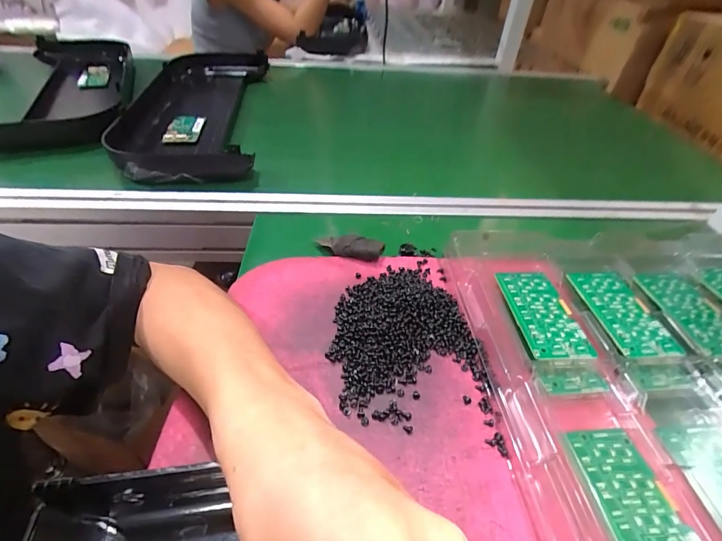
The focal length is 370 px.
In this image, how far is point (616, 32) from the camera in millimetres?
1022

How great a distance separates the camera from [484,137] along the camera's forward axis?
3.705 ft

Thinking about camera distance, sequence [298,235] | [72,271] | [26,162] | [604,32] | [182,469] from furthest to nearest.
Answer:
[604,32] → [26,162] → [298,235] → [72,271] → [182,469]

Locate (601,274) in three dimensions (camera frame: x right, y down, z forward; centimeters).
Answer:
(22.2, 0.4, 34.6)

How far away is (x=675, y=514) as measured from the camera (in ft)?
0.706

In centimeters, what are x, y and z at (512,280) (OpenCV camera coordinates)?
(13.4, 0.9, 33.1)

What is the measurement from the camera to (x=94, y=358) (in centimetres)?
25.2

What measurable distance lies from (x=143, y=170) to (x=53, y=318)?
0.935 feet

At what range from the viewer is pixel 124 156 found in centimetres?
45.3

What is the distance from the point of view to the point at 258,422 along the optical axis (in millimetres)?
159

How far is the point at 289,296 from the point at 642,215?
17.59 inches

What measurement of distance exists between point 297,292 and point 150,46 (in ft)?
6.900

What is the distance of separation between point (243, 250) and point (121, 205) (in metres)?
0.147

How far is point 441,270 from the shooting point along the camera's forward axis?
36.3cm

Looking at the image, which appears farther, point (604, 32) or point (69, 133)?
point (604, 32)

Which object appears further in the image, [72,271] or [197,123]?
[197,123]

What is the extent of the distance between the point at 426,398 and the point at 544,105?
1.062 m

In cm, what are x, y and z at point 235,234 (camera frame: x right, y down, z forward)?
(-15.6, -4.4, 46.6)

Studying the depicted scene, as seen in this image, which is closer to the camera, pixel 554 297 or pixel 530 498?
pixel 530 498

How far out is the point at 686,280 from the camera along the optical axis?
348 millimetres

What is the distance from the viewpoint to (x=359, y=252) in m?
0.366

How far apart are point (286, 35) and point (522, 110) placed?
26.54 inches

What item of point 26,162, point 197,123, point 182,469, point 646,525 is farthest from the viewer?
point 197,123
